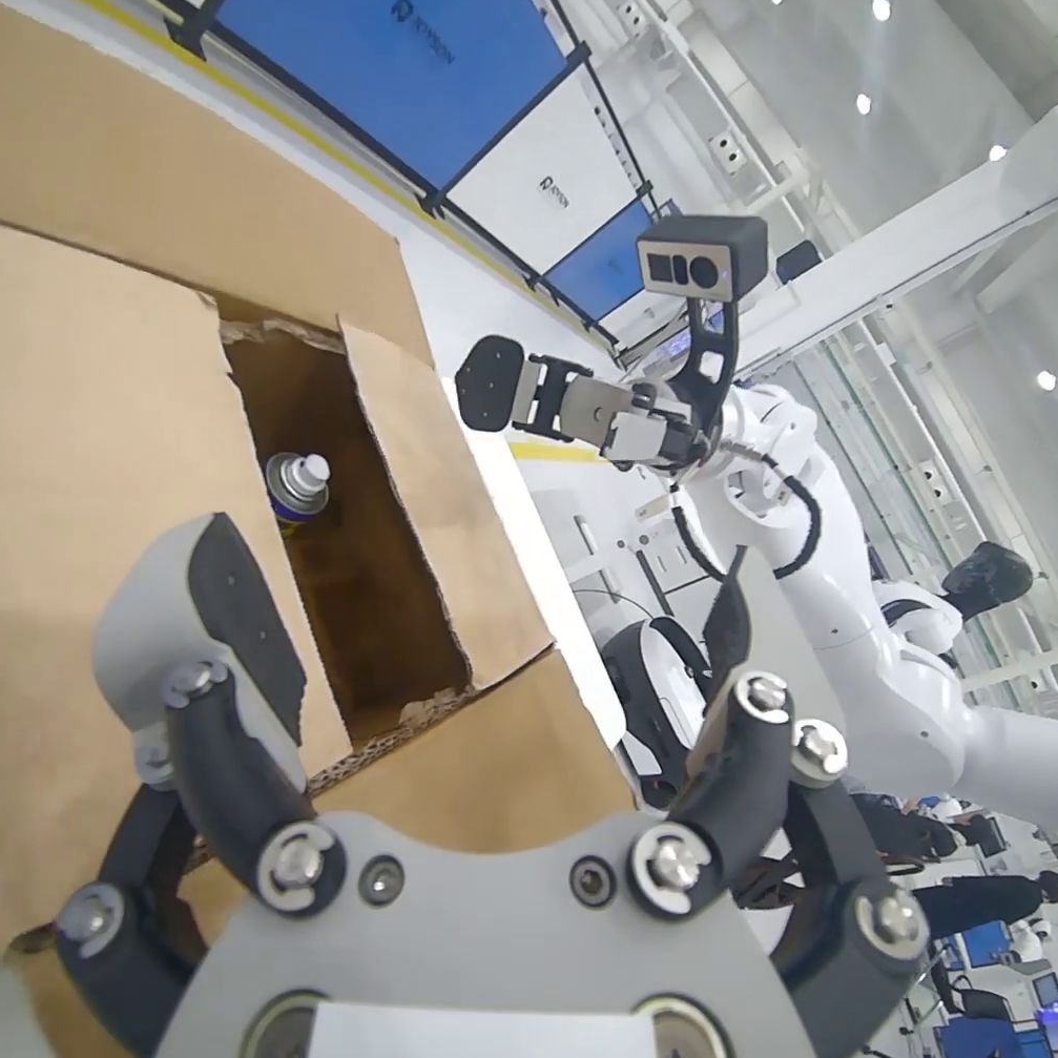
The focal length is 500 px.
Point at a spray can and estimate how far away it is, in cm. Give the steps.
Pixel: (296, 485)
Edges: (297, 454), (297, 526)
Size in pixels = 526 - 454 = 72 px
Actual size ≈ 4.4 cm
Depth = focal length · actual size / size in pixels = 500 · 4.4 / 72 = 30.6 cm
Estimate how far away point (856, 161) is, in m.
4.616
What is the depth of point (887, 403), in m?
5.468
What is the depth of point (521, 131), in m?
2.579
